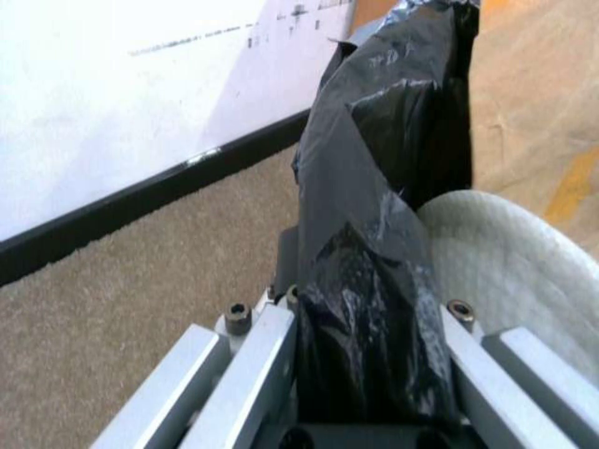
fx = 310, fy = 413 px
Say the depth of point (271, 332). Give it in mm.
Point (271, 332) sits about 83 millimetres away.

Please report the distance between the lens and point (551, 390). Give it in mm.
About 67 millimetres.

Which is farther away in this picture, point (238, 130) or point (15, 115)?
Point (238, 130) lies farther out.

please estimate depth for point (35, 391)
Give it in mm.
The depth is 351 millimetres.

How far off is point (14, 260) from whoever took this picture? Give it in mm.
Its depth is about 384 millimetres.

